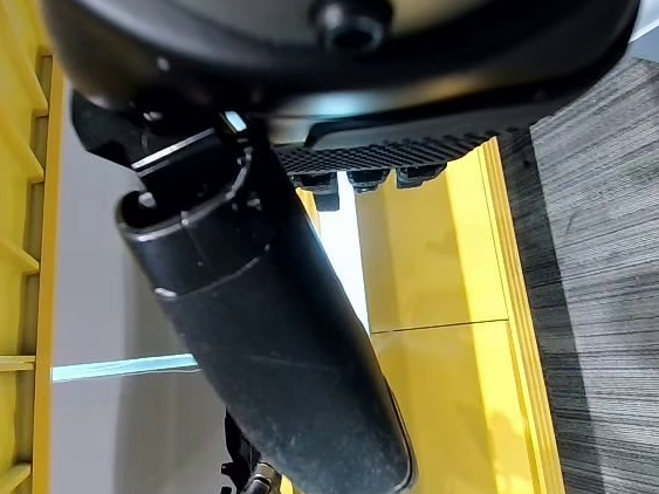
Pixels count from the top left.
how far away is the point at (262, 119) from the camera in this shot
Around 6.2 cm.
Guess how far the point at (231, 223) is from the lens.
Estimated at 6.5 cm.
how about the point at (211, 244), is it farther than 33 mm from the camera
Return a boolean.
True
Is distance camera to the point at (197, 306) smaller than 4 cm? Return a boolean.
False
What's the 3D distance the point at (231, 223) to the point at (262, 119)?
About 1.9 cm, straight-line.
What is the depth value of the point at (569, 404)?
Around 70.1 cm.
